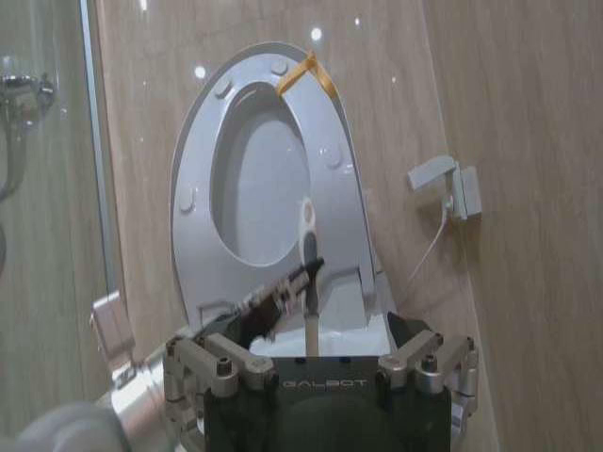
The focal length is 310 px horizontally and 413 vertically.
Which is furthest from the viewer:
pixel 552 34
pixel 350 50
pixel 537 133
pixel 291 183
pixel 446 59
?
pixel 350 50

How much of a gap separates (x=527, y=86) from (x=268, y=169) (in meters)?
0.48

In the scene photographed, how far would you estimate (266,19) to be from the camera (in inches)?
37.80

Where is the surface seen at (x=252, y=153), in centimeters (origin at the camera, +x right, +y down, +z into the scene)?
(-11.5, -12.8, 67.5)

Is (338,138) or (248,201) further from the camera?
(248,201)

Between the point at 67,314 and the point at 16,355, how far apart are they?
8.02 inches

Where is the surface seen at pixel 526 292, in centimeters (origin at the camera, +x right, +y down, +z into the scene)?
(42.6, 8.9, 57.7)

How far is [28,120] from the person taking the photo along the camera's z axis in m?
1.02

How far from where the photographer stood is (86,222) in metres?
0.95

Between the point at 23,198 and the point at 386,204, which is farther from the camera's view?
the point at 23,198

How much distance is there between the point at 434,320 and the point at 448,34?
0.54 meters

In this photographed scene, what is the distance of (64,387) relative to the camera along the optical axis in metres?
0.89

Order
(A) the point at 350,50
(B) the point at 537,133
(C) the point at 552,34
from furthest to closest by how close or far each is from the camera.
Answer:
(A) the point at 350,50, (B) the point at 537,133, (C) the point at 552,34

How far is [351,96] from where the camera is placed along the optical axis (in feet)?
2.96

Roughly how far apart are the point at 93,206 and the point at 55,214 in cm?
14.3

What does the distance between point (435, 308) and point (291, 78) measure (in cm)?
55.8

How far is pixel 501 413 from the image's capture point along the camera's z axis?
2.385ft

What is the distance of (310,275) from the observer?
368 mm

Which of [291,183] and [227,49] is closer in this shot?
[291,183]

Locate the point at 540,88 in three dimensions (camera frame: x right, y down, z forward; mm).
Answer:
(362, -162, 461)

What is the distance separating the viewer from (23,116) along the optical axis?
1.02 meters

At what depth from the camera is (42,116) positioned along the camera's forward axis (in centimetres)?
101.1

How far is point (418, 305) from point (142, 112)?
3.161 ft
